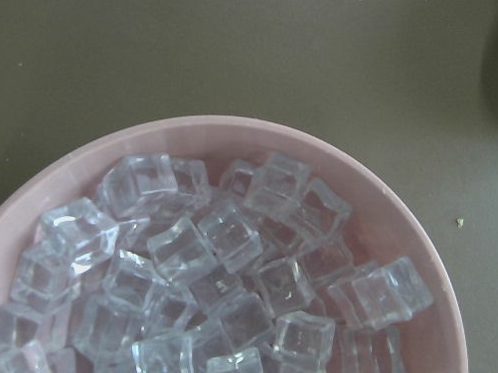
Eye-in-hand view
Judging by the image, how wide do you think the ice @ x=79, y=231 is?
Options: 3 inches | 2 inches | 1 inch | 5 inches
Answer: 1 inch
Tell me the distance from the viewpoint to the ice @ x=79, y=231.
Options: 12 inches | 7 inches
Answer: 7 inches
